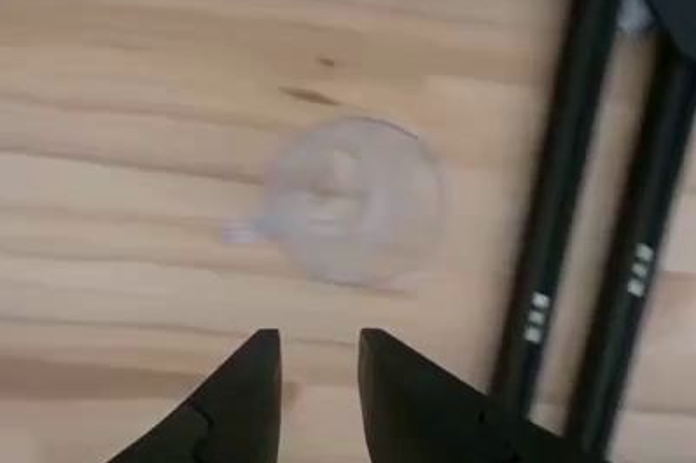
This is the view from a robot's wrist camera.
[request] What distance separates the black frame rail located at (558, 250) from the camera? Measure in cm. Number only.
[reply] 31.8
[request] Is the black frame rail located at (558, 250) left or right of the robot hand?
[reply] right
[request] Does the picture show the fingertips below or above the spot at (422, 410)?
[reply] above
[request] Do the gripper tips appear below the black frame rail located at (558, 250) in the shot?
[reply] yes
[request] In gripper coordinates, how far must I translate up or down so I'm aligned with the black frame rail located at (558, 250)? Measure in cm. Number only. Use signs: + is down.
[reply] 5.5
